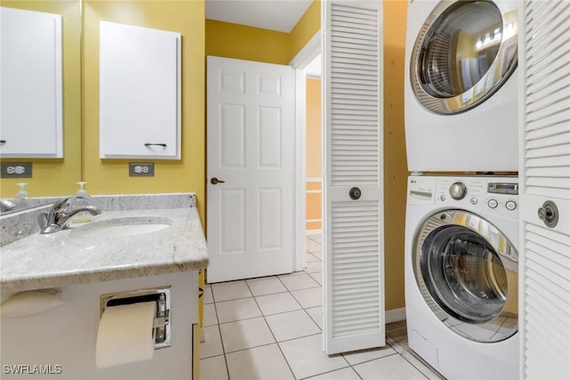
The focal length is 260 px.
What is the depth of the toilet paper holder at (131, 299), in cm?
70.1
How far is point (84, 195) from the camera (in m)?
1.174
